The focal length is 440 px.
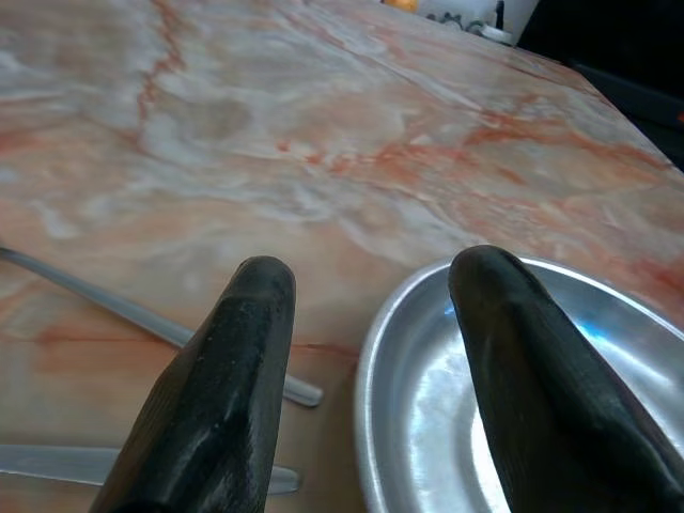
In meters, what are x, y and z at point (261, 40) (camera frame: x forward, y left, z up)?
(0.431, 0.087, 0.219)

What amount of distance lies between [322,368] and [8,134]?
208 millimetres

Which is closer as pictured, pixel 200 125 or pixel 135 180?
pixel 135 180

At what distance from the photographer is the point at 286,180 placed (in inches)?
10.36

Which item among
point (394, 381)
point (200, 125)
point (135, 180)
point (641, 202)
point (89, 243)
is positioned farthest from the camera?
point (641, 202)

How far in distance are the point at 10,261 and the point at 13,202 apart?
38 mm

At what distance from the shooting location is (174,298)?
0.178 m

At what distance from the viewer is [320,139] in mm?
312

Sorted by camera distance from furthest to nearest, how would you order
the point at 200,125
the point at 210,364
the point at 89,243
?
the point at 200,125 > the point at 89,243 > the point at 210,364

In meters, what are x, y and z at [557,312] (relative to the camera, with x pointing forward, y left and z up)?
(0.074, -0.036, -0.009)

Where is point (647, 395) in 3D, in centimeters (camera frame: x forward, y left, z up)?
(19.9, -13.8, -6.4)

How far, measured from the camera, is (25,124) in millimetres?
235

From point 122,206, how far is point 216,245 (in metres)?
0.050

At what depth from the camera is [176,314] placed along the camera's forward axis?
17.3cm

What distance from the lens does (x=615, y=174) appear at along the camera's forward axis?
0.435 meters

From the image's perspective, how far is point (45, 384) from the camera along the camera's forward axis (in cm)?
14.1

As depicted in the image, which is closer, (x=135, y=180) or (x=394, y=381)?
(x=394, y=381)

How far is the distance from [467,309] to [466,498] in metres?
0.089

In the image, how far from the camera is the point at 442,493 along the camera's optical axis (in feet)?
0.477

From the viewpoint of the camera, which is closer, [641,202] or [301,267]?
[301,267]

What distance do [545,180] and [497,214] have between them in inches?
4.00

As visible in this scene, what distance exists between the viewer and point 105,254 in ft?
0.606

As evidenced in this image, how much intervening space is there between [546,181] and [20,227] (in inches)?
14.48
